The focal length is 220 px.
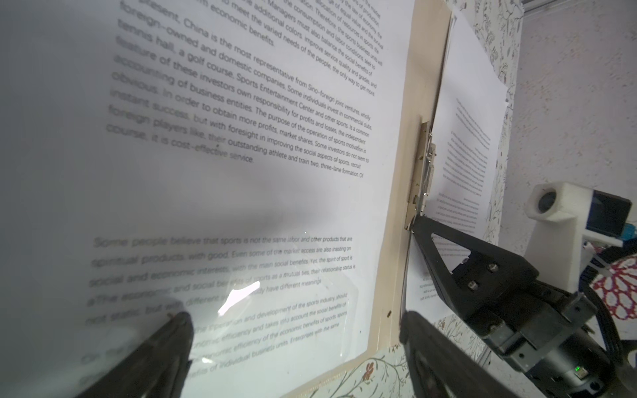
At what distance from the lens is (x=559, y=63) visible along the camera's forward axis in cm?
48.3

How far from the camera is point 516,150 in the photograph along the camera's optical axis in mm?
534

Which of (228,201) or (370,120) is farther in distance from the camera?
(370,120)

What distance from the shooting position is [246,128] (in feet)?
0.349

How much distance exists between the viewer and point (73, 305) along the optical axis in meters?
0.075

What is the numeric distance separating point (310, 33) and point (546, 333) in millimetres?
232

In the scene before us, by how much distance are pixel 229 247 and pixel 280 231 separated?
0.029 m

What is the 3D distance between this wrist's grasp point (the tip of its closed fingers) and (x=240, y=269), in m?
0.038

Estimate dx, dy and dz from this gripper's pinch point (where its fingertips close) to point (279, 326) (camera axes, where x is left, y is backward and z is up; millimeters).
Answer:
(11, -35, -20)

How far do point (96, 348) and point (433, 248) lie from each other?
230 mm

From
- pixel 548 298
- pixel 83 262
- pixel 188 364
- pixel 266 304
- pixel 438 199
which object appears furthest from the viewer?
pixel 438 199

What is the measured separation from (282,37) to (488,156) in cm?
40.7

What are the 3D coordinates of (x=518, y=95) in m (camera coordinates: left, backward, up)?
(-0.524, -0.532, 0.228)

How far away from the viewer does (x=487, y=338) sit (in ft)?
0.521

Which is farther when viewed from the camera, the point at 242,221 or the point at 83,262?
the point at 242,221

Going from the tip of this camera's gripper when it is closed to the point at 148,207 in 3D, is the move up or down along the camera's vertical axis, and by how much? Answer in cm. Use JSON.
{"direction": "up", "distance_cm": 4.7}

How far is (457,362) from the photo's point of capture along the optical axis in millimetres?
66

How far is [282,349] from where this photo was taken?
0.133 m

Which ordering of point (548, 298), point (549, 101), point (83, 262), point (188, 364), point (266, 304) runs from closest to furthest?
1. point (83, 262)
2. point (188, 364)
3. point (266, 304)
4. point (548, 298)
5. point (549, 101)

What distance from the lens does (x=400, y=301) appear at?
221 millimetres

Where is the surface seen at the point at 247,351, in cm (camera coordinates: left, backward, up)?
(2.8, -11.8, -7.6)

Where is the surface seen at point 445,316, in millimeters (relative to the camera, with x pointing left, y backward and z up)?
(-202, -309, -156)

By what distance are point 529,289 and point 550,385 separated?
67 millimetres

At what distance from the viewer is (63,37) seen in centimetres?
6.8

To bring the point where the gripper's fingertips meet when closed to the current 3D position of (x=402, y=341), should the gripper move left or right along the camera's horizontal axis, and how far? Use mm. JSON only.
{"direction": "right", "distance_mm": 46}

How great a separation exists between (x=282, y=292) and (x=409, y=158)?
15.9cm

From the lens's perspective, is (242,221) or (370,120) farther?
(370,120)
